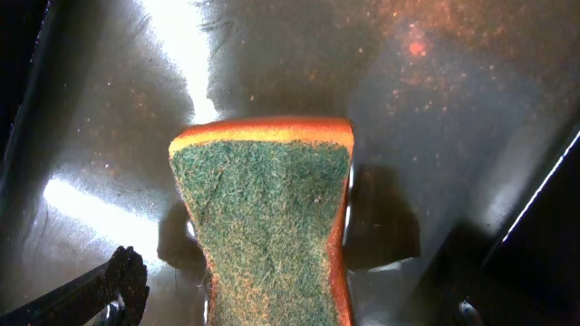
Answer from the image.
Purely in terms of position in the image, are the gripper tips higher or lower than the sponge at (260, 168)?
Lower.
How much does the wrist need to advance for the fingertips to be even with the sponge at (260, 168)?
7 mm.
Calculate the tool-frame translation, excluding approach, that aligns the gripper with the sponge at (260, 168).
Left by 8 mm; up by 32 mm.
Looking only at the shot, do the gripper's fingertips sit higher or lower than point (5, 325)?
Higher.
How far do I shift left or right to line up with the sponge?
Left by 8 mm.
